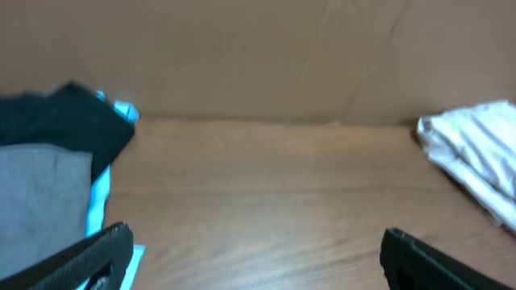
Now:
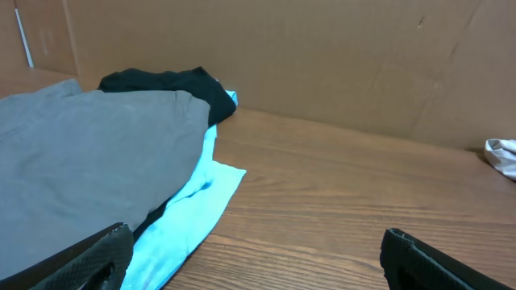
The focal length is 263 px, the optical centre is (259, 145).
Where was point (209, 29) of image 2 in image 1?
[60, 33]
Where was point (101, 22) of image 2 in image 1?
out of view
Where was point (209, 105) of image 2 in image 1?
[89, 156]
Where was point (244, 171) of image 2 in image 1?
[143, 249]
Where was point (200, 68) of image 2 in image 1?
[71, 83]
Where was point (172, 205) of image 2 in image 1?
out of view
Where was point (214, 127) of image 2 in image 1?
[106, 173]
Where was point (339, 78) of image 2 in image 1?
[258, 74]
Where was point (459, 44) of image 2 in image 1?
[401, 24]
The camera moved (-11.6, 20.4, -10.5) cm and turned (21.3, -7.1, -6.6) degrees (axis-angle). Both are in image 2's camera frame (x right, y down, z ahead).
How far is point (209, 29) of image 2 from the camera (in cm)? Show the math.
In image 1: (60, 33)
Lens distortion: small
Corrected for the turn = (60, 33) rotated by (-21.3, 7.1, 6.6) degrees = (128, 124)
Parallax in y = 124 - 29 = 95 px
Pixels from centre = 124 - 145 = -21 px
Depth = (focal length × move down - pixels from centre × move ahead) / parallax = (263 × 20.4 - (-21) × (-10.5)) / 95 = (5365.2 - 220.5) / 95 = 5144.7 / 95 = 54.2 cm
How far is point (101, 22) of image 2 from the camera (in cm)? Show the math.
In image 1: out of view, so can't triangulate
Estimated depth ≈ 54.7 cm
